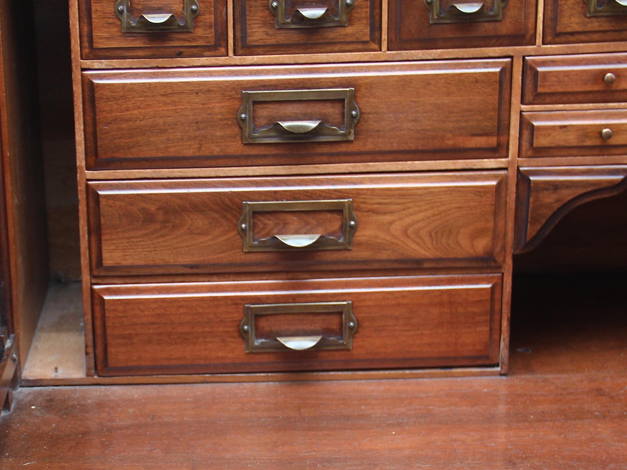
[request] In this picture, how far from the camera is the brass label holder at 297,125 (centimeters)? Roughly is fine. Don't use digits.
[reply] one hundred four centimetres
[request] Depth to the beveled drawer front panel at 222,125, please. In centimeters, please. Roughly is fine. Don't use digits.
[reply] one hundred five centimetres
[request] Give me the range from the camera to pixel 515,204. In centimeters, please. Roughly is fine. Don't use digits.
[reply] one hundred six centimetres
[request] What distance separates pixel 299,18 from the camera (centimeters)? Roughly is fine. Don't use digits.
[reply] one hundred three centimetres
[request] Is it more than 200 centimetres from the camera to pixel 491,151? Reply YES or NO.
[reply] NO
